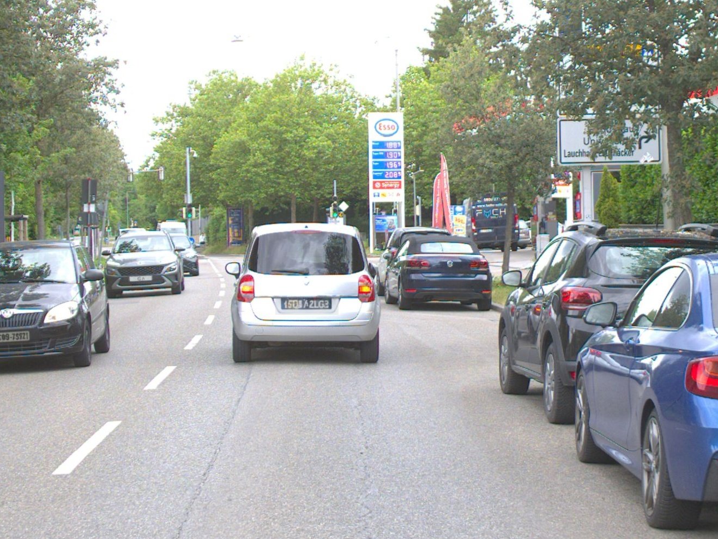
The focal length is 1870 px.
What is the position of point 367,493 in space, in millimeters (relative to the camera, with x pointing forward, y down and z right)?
(10783, 1281, 51)

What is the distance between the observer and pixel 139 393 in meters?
17.5

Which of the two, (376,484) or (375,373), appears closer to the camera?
(376,484)

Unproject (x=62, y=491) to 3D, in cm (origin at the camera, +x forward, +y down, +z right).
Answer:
(1105, 130, -175)

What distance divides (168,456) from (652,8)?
12137 millimetres

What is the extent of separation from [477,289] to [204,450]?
22072mm

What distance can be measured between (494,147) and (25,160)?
34.2ft

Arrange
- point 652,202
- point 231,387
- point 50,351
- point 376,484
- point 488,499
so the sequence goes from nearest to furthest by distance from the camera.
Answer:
1. point 488,499
2. point 376,484
3. point 231,387
4. point 50,351
5. point 652,202

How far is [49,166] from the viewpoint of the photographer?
40.5 metres

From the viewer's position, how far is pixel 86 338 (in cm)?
2149

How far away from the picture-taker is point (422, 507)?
10.3 m

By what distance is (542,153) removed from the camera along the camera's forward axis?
41.6 meters

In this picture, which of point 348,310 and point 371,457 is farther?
point 348,310

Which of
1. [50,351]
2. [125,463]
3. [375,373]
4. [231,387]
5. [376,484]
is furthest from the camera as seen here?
[50,351]

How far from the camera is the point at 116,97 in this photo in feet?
151

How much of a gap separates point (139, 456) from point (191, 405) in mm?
3611

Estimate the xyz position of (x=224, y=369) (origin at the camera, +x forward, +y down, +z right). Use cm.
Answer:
(2016, 107, -145)

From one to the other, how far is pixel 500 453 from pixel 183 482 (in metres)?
2.49

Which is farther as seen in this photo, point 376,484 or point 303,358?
point 303,358

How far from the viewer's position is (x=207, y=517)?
389 inches

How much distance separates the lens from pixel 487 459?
12.5 m

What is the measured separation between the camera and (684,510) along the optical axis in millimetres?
9111

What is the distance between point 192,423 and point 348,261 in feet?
19.2
